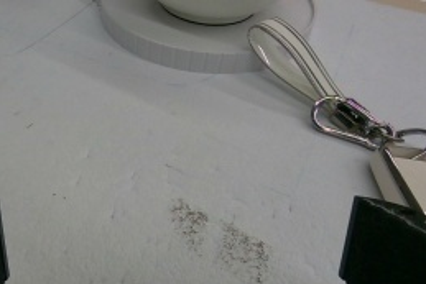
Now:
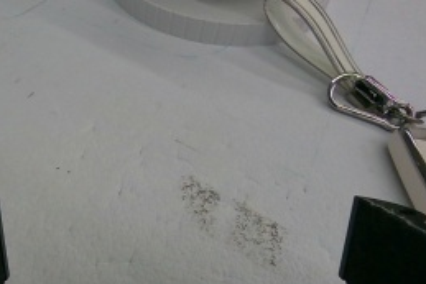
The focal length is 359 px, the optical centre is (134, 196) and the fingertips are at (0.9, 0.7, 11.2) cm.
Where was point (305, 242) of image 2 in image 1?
[290, 259]
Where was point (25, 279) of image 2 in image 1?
out of view
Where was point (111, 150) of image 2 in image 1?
[104, 176]
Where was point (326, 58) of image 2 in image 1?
[308, 82]
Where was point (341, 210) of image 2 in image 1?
[325, 227]
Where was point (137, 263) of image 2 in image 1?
[128, 283]
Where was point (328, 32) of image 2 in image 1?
[308, 58]
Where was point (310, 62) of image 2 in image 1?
[294, 87]
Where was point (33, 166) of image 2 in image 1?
[31, 193]
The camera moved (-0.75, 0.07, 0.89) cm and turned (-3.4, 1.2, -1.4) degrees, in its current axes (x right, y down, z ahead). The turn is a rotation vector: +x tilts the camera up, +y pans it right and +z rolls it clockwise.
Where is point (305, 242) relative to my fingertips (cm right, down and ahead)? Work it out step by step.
Same point in image 1: (290, 259)
Lens distortion: small
With the camera's turn undone = (290, 259) rotated by (3.4, -1.2, 1.4) degrees = (279, 240)
Disparity in x = 279 − 305 = -26 px
Pixels from centre = 279 − 134 = 145 px
Depth = (focal length × move right − pixels from centre × move ahead) / disparity = (359 × (-0.75) − 145 × 0.89) / (-26) = (-269.25 − 129.05) / (-26) = -398.3 / (-26) = 15.3 cm
Right of the camera = (x − centre x) × depth / focal length = (305 − 134) × 15.3 / 359 = 7.3 cm
Down from the camera = (y − centre y) × depth / focal length = (242 − 196) × 15.3 / 359 = 2.0 cm
Offset = (right, down, depth) − fingertips = (7.3, 2.0, 15.3) − (0.9, 0.7, 11.2) = (6.4, 1.3, 4.1) cm
Between the fingers? no
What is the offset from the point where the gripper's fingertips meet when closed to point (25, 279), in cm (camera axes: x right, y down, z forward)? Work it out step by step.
Same point in image 1: out of view, so can't triangulate
Estimated depth ≈ 13.8 cm
Right of the camera = (x − centre x) × depth / focal length = (25 − 134) × 13.8 / 359 = -4.2 cm
Down from the camera = (y − centre y) × depth / focal length = (279 − 196) × 13.8 / 359 = 3.2 cm
Offset = (right, down, depth) − fingertips = (-4.2, 3.2, 13.8) − (0.9, 0.7, 11.2) = (-5.1, 2.5, 2.6) cm
Between the fingers? no
